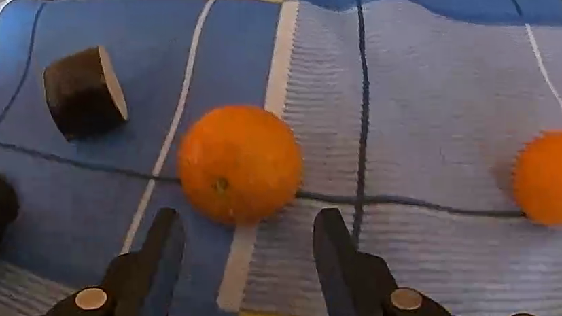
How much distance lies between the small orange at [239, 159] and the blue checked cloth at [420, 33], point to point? 114 mm
